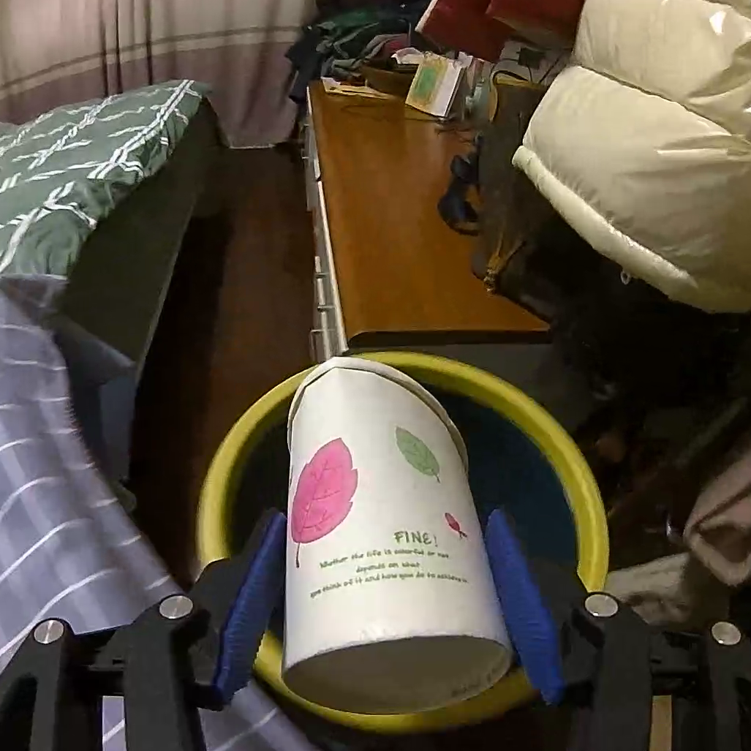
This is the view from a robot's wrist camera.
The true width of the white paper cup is 5 cm.
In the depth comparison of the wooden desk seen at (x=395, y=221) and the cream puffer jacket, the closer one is the cream puffer jacket.
